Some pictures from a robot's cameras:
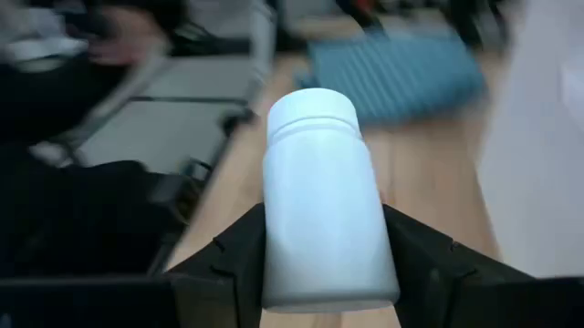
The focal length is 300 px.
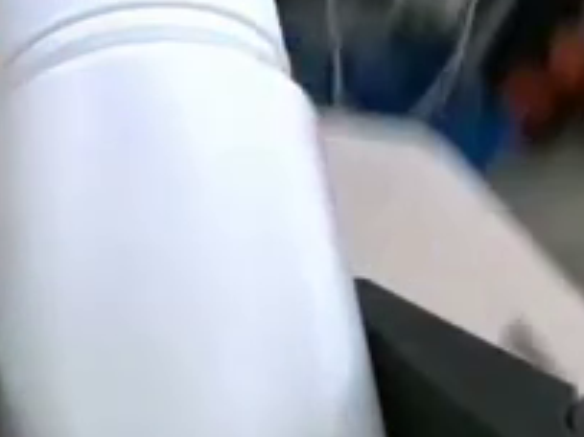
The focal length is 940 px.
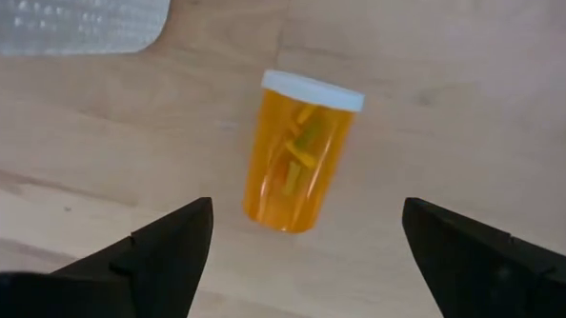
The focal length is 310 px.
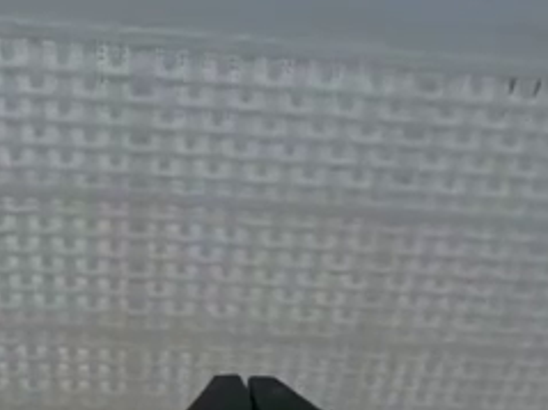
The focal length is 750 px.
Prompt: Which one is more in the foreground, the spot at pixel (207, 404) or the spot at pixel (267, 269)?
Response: The spot at pixel (207, 404)

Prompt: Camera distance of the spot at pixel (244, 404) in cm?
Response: 9 cm

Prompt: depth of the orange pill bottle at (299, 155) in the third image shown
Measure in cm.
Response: 14 cm

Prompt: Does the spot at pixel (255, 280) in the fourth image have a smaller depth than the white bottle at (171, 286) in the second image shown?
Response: No

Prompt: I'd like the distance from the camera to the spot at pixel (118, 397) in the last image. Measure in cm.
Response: 12 cm

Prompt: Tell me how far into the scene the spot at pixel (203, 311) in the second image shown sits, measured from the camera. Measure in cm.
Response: 8 cm

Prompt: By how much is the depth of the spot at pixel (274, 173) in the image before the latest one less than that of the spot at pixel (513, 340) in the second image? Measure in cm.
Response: 29 cm

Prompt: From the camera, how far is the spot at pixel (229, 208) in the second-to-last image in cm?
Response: 18 cm

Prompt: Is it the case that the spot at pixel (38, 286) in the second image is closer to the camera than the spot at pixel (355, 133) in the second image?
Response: Yes

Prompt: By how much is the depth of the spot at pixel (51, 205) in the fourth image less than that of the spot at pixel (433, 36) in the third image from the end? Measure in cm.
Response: 290 cm

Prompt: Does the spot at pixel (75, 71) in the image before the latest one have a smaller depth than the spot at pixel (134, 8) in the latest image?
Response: No

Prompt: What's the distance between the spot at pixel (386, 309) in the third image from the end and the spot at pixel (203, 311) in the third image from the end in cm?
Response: 2 cm

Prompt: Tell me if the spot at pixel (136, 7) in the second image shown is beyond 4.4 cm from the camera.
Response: Yes

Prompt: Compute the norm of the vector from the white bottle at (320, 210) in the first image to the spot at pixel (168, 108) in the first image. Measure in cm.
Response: 234 cm

